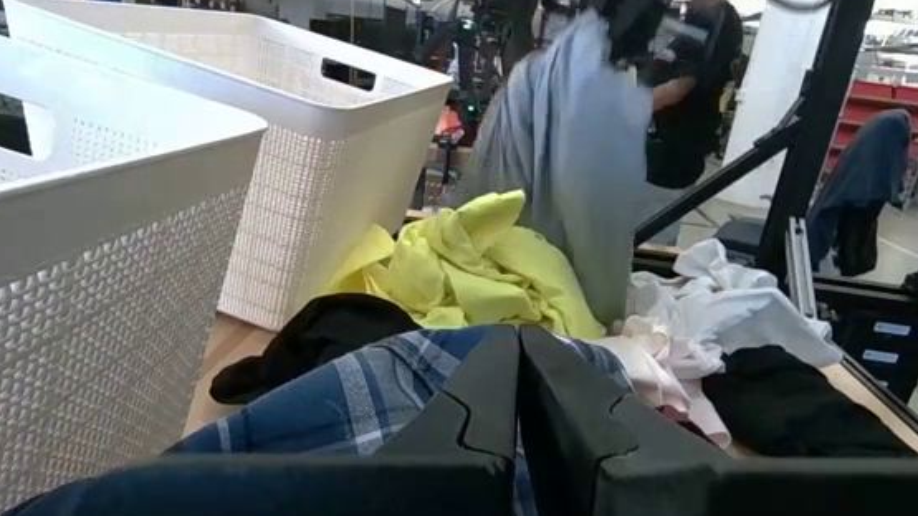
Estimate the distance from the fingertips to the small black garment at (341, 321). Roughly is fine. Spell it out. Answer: twenty-nine centimetres
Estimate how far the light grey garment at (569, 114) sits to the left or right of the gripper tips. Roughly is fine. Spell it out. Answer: right eight centimetres
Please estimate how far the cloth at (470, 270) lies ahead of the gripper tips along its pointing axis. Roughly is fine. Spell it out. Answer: thirty-five centimetres
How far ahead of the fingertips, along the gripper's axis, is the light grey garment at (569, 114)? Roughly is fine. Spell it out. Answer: thirty-nine centimetres
